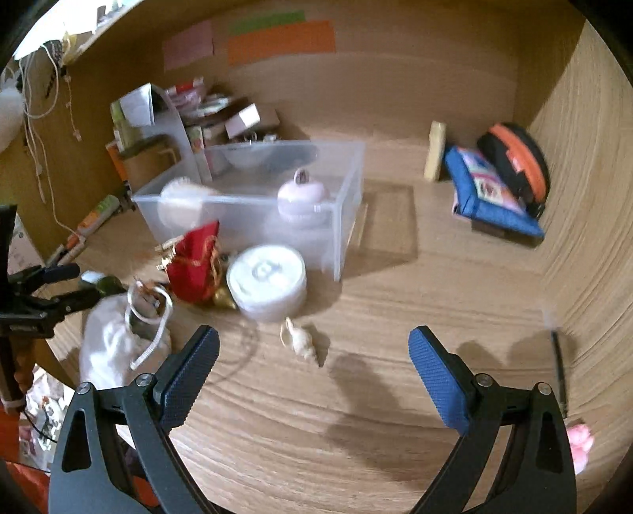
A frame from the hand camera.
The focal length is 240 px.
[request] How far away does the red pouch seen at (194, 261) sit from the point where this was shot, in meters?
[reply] 0.200 m
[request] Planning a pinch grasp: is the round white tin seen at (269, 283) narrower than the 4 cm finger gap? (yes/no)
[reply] No
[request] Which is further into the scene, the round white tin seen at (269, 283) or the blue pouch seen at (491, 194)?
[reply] The blue pouch
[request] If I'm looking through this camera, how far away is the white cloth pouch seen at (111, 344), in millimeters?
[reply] 120 mm
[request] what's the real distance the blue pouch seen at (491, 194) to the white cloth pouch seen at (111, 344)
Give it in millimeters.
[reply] 387 mm
